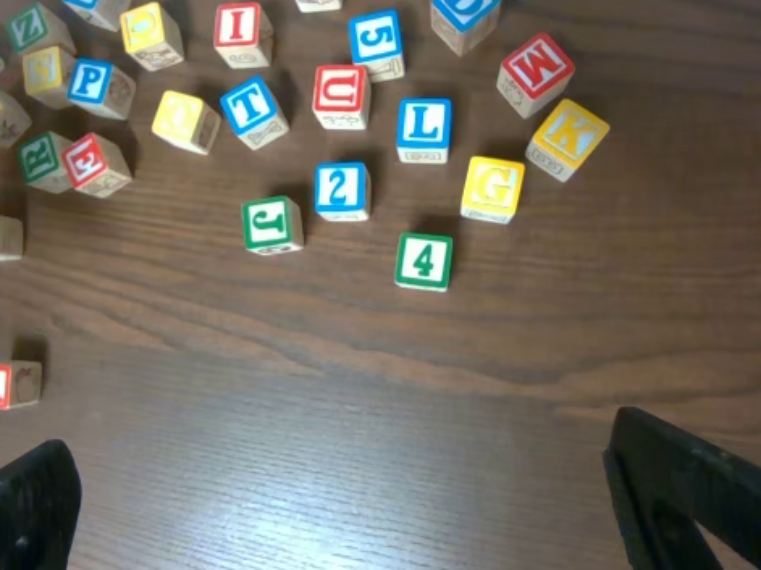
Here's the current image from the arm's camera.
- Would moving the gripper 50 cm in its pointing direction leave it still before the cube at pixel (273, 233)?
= No
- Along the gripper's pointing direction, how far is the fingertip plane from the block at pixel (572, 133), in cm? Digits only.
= 22.6
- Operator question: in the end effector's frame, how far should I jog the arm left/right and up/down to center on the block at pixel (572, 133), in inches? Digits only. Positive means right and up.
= (5.4, 0.9)
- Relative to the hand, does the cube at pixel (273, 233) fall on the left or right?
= left
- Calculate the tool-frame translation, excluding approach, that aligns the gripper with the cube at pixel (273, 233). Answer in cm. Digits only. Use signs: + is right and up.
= (-3.3, -3.8)
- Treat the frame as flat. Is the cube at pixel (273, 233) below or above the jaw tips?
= Above
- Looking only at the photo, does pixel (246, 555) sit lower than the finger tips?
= Yes
